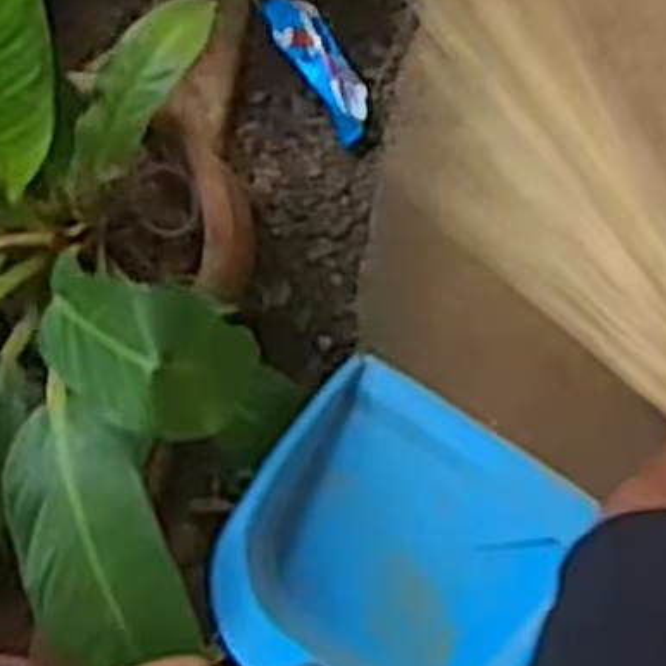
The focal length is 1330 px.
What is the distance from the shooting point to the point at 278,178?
1415mm

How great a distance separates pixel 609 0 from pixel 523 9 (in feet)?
1.300

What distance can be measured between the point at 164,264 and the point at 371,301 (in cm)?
24.4

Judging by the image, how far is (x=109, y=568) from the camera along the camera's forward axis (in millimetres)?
1029

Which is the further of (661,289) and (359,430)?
(359,430)

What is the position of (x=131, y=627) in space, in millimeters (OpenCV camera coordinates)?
(-150, 221, 1037)

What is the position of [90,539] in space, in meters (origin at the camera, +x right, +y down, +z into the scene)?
(-0.178, 0.152, 1.022)

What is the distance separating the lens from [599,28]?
129.1 centimetres

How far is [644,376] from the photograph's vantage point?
2.416 ft

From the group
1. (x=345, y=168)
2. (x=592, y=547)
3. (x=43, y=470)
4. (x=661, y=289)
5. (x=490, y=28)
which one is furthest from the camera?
(x=345, y=168)

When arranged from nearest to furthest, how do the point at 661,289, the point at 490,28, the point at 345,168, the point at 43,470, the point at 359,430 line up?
the point at 661,289
the point at 490,28
the point at 43,470
the point at 359,430
the point at 345,168

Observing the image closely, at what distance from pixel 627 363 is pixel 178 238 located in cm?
58.7

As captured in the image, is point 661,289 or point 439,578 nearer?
point 661,289

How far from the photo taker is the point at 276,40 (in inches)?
54.60

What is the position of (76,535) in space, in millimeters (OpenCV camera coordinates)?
(-187, 149, 1018)

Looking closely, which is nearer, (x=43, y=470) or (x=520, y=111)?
(x=520, y=111)

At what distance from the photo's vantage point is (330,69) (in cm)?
136.9

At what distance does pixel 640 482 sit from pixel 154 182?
508mm

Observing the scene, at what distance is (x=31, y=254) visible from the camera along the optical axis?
3.835 ft

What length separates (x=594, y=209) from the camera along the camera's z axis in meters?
0.795

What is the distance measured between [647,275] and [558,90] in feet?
0.555

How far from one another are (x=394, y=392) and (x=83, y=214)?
1.026 ft

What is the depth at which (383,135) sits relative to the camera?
4.503 feet
